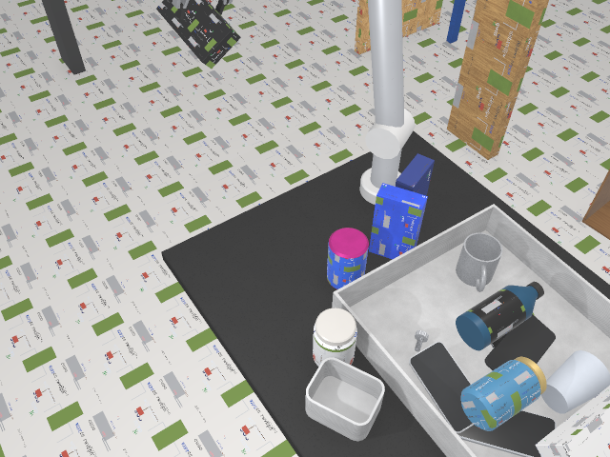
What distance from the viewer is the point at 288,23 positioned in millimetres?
3012

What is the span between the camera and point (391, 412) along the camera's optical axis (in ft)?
3.239

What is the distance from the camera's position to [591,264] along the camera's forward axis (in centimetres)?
199.1

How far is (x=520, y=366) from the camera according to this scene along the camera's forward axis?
0.931 meters

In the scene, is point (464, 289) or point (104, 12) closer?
point (464, 289)

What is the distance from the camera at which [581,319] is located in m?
1.108

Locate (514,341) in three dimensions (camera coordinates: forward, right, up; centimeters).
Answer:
(102.5, 36.1, -19.5)

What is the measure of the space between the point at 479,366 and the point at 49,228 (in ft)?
5.274

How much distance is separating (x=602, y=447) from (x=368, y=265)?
52.6 centimetres

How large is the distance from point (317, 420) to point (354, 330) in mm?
158

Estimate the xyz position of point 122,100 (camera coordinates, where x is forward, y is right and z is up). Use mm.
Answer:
(2575, -792, 556)

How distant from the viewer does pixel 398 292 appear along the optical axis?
3.758 ft

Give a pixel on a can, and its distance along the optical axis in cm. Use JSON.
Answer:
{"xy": [346, 256], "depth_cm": 106.9}

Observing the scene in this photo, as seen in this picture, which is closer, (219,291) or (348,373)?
(348,373)

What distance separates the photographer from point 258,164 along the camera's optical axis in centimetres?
230.9

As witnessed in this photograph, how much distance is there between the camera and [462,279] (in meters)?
1.160

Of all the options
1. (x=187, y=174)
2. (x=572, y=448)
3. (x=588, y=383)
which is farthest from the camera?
(x=187, y=174)

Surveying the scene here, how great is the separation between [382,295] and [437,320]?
113 mm

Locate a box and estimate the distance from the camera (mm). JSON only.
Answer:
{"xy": [201, 29], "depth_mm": 1222}
